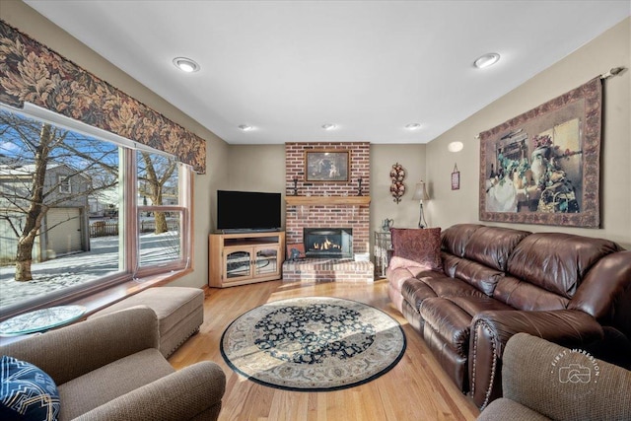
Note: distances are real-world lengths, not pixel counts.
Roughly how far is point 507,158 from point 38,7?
12.5 ft

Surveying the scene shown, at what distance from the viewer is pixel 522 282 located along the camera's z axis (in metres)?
1.81

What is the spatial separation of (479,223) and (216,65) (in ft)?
10.7

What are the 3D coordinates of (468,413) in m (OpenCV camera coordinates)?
(0.91, 1.21, 1.35)

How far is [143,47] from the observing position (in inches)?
65.5

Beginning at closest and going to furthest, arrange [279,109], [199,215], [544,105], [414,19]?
[414,19] < [544,105] < [279,109] < [199,215]

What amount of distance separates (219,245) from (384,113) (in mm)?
2949

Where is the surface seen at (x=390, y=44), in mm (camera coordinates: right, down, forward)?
(542, -1189, 1637)

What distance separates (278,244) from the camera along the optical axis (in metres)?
3.84

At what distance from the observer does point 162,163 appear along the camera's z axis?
8.62 ft

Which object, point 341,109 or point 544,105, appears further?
point 341,109

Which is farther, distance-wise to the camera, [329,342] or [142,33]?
[329,342]

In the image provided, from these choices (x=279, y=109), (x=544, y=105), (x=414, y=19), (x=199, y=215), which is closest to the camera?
(x=414, y=19)

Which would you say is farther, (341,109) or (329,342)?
(341,109)

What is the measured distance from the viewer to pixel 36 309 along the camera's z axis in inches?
59.6

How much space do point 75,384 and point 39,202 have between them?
1.29 m

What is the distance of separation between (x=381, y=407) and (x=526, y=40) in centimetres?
263

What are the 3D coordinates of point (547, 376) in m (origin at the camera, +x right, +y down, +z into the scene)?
(0.87, 0.62, 0.85)

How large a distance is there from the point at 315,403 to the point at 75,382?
47.8 inches

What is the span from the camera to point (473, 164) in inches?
114

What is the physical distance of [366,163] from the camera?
4078 millimetres

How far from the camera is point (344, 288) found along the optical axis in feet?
11.1

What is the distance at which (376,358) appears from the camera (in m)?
1.82
